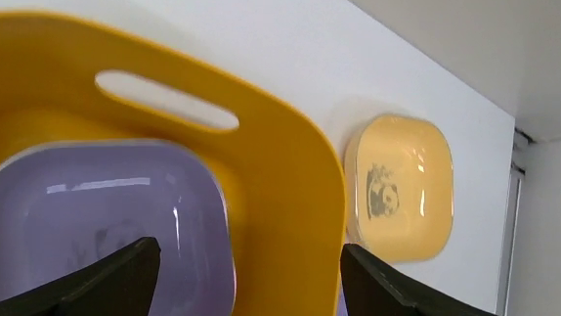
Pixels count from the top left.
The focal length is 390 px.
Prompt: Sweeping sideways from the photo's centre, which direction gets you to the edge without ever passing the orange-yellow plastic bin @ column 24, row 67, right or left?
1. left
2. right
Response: 2

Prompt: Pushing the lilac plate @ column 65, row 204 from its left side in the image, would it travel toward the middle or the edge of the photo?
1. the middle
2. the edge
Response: 1

